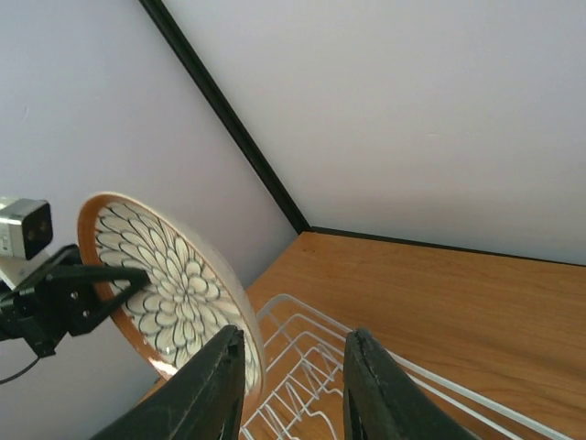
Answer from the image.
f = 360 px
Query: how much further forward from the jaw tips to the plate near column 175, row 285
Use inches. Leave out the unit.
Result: 7.0
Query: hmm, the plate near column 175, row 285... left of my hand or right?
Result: left
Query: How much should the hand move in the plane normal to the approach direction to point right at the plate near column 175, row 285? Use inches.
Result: left by 4.2, down by 4.8
